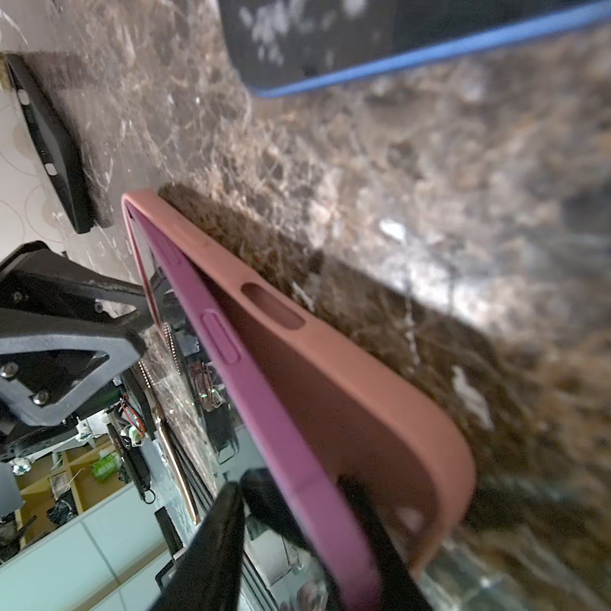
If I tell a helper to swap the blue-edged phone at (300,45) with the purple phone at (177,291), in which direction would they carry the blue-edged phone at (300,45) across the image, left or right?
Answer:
left
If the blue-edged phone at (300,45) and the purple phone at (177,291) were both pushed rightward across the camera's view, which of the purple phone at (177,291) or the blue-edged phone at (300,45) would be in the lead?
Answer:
the blue-edged phone
